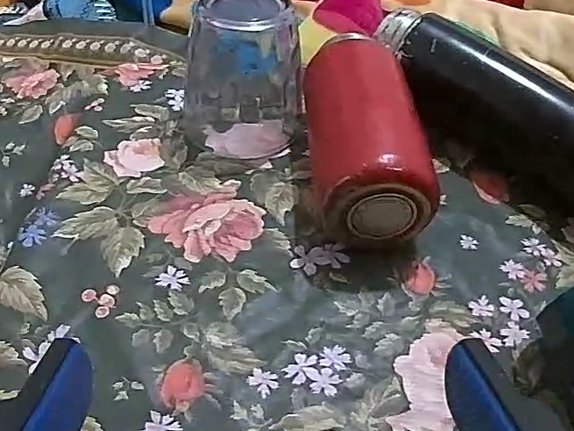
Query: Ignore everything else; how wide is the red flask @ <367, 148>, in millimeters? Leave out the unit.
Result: 57
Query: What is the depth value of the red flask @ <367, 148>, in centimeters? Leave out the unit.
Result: 23.7
